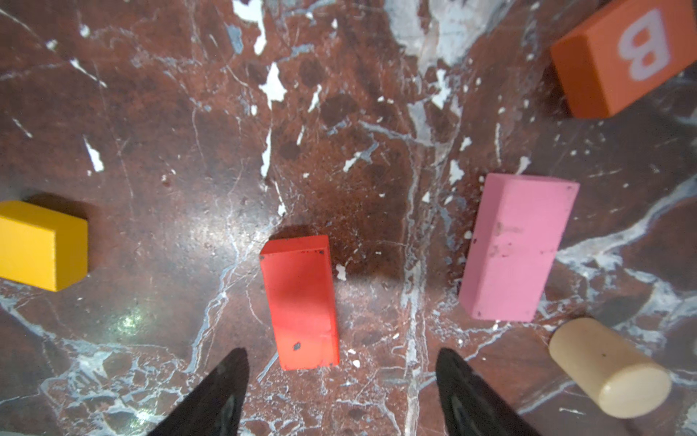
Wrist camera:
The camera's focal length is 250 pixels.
If you rotated this photo by 180 degrees, would the tan cylinder at (623, 380) be the lower of the two, compared with the pink brick at (526, 205)?
1) yes
2) no
2)
Sweeping your eyes across from the left edge, would the pink brick at (526, 205) be seen before or after the midpoint?
1) after
2) before
1)
